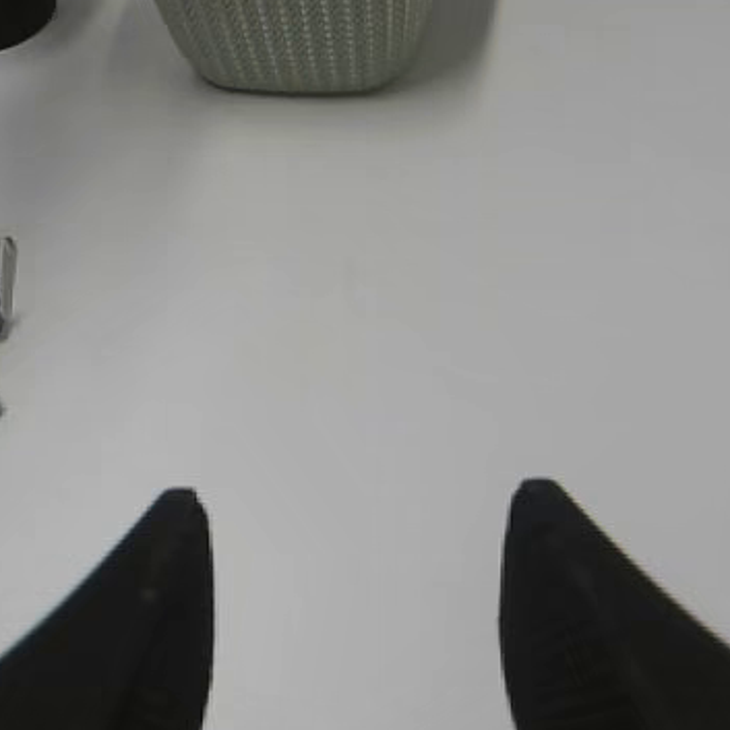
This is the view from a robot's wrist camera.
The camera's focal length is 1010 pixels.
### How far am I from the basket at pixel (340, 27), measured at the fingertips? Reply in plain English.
The basket at pixel (340, 27) is 41.2 cm away.

